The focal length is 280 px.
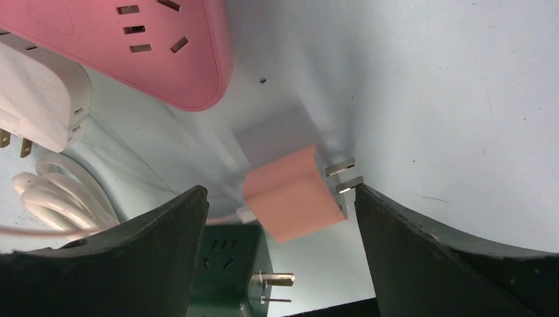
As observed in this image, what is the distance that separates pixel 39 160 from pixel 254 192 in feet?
0.480

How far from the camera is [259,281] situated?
17.0 centimetres

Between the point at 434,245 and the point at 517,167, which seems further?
the point at 517,167

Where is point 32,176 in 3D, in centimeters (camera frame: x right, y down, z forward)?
(-14.2, 1.0, 16.0)

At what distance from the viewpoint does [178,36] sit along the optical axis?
0.102 metres

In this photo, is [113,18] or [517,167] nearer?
[113,18]

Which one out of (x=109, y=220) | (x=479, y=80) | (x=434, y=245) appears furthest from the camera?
(x=109, y=220)

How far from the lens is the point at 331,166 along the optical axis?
6.09 inches

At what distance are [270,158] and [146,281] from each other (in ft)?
0.306

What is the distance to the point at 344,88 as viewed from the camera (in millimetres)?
136

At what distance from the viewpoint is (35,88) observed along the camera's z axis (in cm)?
14.0

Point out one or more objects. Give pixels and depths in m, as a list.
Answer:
- dark green adapter (227, 277): 0.157 m
- pink plug (294, 198): 0.140 m
- pink power strip (132, 46): 0.103 m
- white plug (39, 92): 0.141 m

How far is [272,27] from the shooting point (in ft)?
0.414

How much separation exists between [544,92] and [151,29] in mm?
167

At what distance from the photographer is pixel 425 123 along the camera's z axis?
0.461ft

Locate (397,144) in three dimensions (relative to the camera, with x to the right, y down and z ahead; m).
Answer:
(0.061, -0.008, 0.148)

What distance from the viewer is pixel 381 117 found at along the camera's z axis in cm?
14.2

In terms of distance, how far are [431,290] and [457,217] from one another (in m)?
0.113
